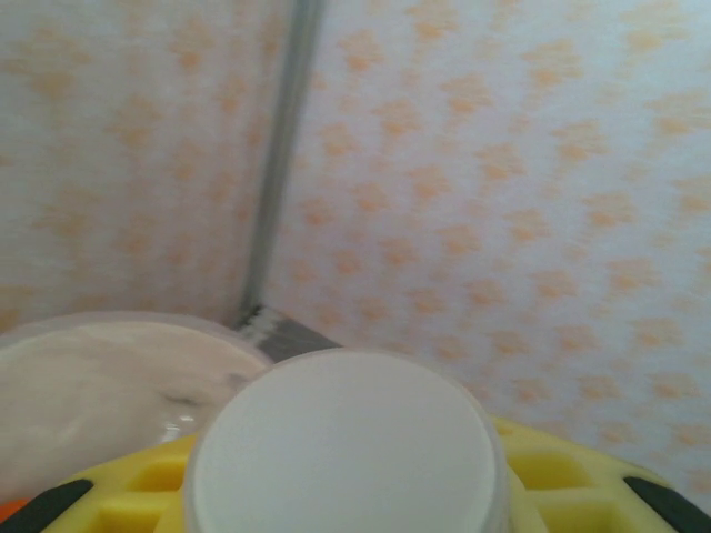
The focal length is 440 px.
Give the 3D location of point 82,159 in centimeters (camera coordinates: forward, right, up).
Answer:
(35.0, -21.6, 8.8)

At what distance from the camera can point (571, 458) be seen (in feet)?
0.225

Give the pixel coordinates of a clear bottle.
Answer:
[346, 445]

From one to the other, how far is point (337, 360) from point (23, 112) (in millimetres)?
327

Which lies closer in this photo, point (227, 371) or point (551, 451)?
point (551, 451)

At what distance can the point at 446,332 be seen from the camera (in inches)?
27.81

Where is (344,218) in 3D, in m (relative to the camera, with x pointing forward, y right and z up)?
(0.674, -0.008, 0.076)

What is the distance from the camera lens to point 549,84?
484mm

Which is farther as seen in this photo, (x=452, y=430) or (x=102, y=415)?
(x=102, y=415)

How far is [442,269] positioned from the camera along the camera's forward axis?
0.652 metres

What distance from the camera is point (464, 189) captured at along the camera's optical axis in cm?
57.9

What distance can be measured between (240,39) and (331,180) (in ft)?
0.778

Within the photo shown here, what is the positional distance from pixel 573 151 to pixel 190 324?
0.458 m

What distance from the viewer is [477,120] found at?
1.743ft

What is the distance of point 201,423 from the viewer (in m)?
0.396

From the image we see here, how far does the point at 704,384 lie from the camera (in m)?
0.583

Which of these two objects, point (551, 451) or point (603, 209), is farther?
point (603, 209)

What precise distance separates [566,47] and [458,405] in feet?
1.690
